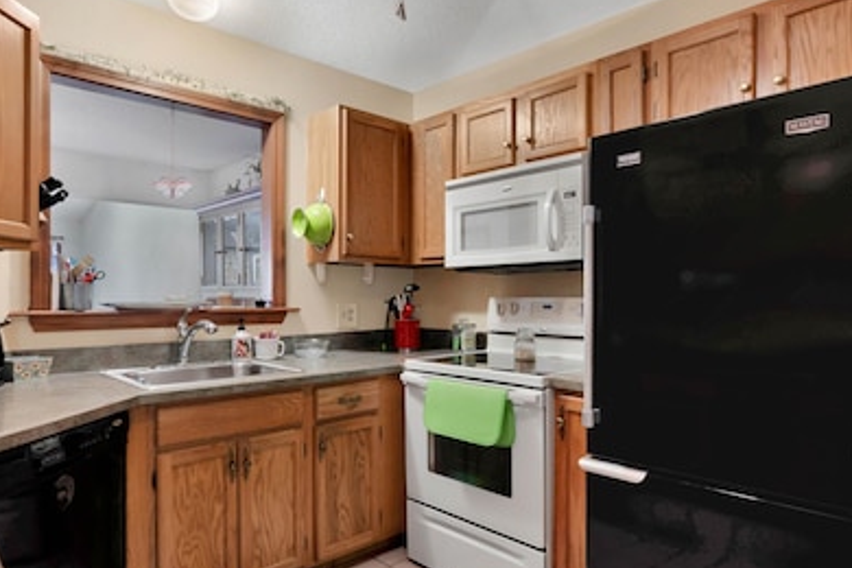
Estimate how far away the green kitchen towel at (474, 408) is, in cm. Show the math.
Endpoints: (423, 408), (514, 422)
Actual size ≈ 35.5 cm
Size in pixels = √((514 − 423)² + (422 − 408)²) = 92 px
Focal length ≈ 570 px
Distance from the camera = focal length × actual size / size in pixels = 570 × 35.5 / 92 = 219.9 cm
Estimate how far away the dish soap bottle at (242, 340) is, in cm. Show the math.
Endpoints: (241, 319), (241, 360)
Actual size ≈ 19.3 cm
Size in pixels = 360 − 319 = 41 px
Distance from the camera = focal length × actual size / size in pixels = 570 × 19.3 / 41 = 268.3 cm
